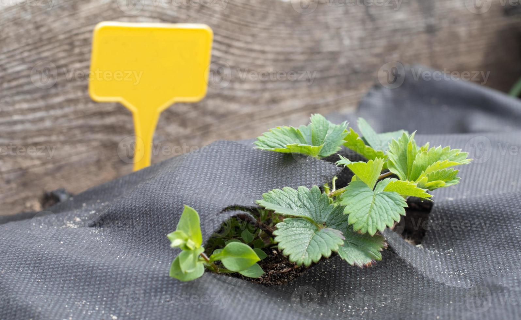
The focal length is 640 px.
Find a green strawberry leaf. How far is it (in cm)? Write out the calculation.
Pixel: (317, 228)
Endpoints: (260, 200), (378, 259)
Span in pixels = sqrt((378 - 260)**2 + (259 - 200)**2) = 132 px
True span ~ 6.5 cm
Depth = focal length * true span / span in pixels = 640 * 6.5 / 132 = 31.5 cm
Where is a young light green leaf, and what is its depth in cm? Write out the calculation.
Pixel: (305, 138)
Endpoints: (254, 142), (346, 134)
Span in pixels = sqrt((346 - 254)**2 + (142 - 134)**2) = 92 px
True span ~ 5.1 cm
Depth = focal length * true span / span in pixels = 640 * 5.1 / 92 = 35.5 cm
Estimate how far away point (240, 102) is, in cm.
58.6
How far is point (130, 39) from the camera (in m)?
0.444
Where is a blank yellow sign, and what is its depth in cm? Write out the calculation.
Pixel: (149, 71)
Endpoints: (121, 102), (192, 24)
Span in pixels = sqrt((192 - 121)**2 + (102 - 24)**2) = 105 px
True span ~ 7.6 cm
Depth = focal length * true span / span in pixels = 640 * 7.6 / 105 = 46.3 cm
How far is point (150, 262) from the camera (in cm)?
31.9
